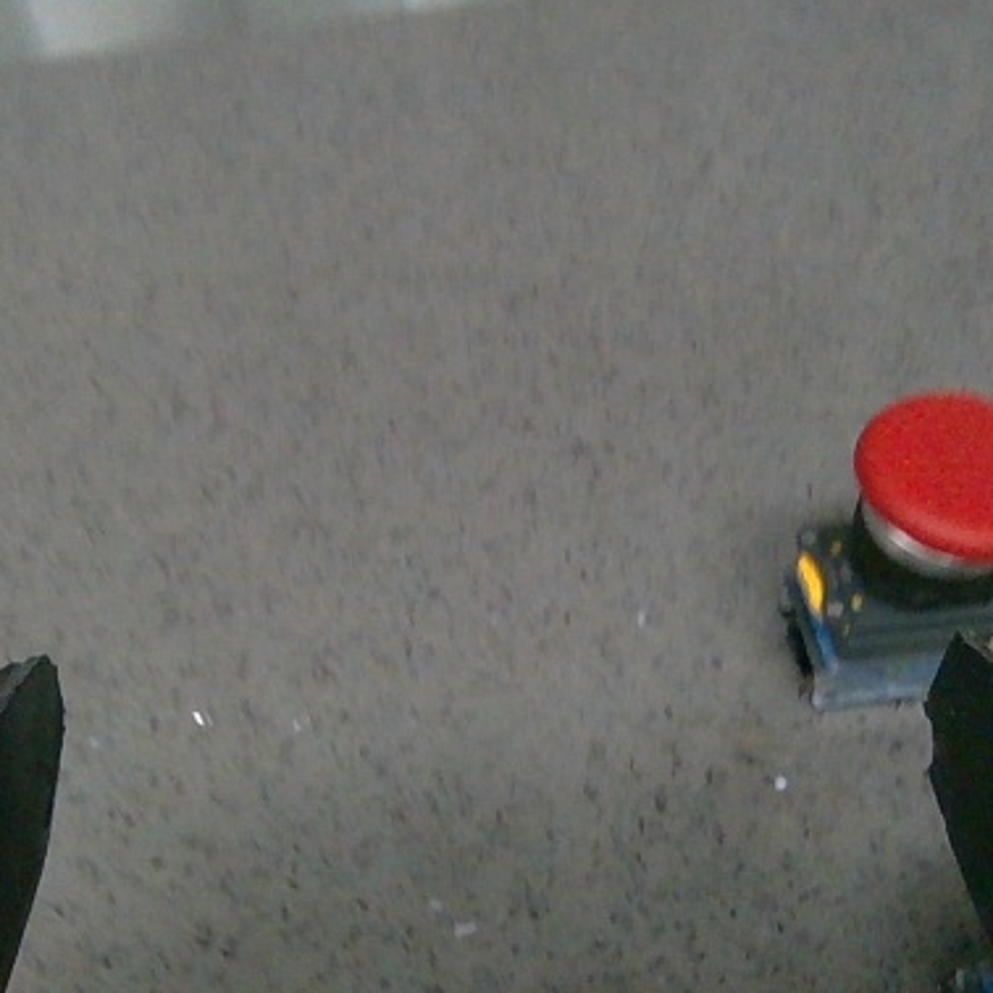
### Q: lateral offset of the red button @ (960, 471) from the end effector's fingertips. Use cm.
right 9.8 centimetres

